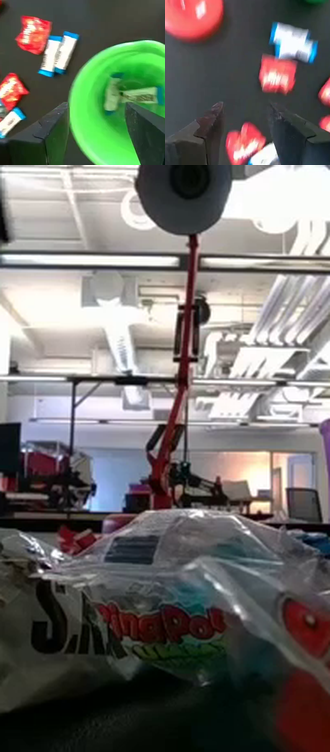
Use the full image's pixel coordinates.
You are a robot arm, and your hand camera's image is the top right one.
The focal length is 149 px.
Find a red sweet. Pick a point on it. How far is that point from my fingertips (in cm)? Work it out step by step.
Where the fingertips would meet: pixel (248, 109), depth ≈ 11.0 cm
Red sweet: pixel (244, 143), depth ≈ 30.8 cm
Forward = object depth - fingertip depth = 30.8 - 11.0 = 19.8 cm
Right of the fingertips ≈ 1.2 cm
Down from the fingertips ≈ 10.5 cm
Straight-line distance = √(forward² + right² + down²) = √(19.8² + 1.2² + 10.5²) = 22.4 cm
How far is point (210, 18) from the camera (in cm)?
31.4
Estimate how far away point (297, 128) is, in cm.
6.7
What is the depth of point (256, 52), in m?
0.346
